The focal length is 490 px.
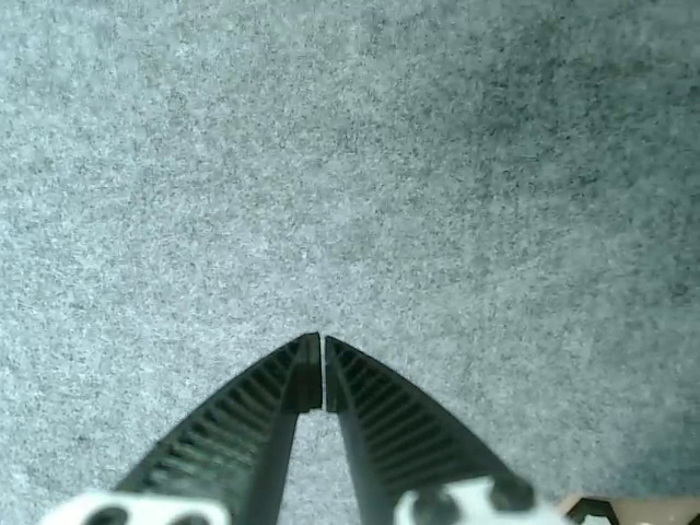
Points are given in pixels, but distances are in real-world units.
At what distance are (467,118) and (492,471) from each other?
0.173m

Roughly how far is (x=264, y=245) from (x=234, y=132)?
5.6 cm

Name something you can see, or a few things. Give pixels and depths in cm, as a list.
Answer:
- grey felt-like mat (351,164): 23.3 cm

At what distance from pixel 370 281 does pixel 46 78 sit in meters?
0.192

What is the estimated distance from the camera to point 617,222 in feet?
0.719

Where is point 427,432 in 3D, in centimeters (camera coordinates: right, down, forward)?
(1.5, 3.2, 9.4)

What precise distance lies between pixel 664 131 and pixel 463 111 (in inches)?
3.31

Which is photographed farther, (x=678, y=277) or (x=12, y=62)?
(x=12, y=62)

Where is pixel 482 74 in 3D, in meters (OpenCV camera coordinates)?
(0.059, -0.082, 0.216)

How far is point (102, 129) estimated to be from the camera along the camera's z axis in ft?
0.820

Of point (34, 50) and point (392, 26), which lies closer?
point (392, 26)

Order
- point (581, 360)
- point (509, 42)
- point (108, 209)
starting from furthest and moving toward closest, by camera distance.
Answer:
1. point (108, 209)
2. point (581, 360)
3. point (509, 42)

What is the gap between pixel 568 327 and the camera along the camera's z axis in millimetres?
231

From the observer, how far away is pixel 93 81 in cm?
24.5

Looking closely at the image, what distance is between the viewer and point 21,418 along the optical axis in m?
0.294

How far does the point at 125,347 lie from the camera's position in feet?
0.898

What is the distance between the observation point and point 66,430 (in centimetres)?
29.1

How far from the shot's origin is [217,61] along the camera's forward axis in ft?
0.765
